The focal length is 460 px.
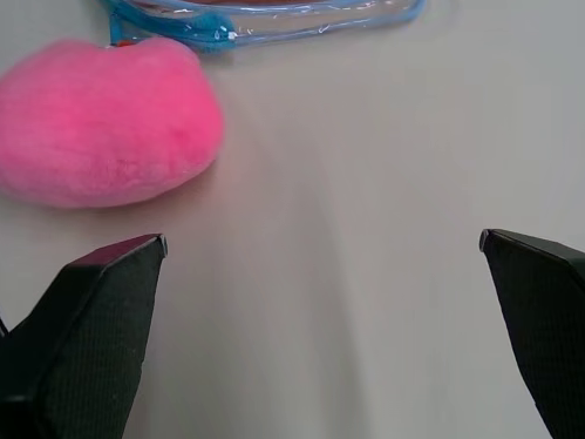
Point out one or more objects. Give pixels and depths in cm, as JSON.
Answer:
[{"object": "pompom", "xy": [93, 123], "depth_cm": 15.5}]

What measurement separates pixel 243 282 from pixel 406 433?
0.284 feet

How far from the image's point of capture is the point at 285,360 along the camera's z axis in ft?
0.603

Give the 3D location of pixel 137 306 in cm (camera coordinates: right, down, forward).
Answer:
(-2.8, 1.6, 8.6)

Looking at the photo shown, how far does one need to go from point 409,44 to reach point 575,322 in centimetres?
22.2

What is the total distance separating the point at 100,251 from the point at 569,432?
0.084 m

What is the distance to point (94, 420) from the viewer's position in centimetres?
6.6

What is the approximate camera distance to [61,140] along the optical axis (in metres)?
0.153

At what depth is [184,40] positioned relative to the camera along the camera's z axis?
0.715 feet

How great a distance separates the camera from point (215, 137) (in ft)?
0.580

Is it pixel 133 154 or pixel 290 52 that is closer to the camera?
pixel 133 154

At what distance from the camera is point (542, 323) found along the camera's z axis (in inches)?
3.03

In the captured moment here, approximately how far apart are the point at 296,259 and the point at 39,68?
0.396 ft

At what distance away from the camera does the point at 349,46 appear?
0.252m

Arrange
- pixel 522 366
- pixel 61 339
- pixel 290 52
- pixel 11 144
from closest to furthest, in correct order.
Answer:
pixel 61 339
pixel 522 366
pixel 11 144
pixel 290 52

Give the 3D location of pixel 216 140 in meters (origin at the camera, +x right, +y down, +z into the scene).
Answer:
(-0.029, -0.030, 0.178)

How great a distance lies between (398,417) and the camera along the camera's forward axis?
0.573 ft

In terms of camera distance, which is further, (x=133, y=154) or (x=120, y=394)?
(x=133, y=154)
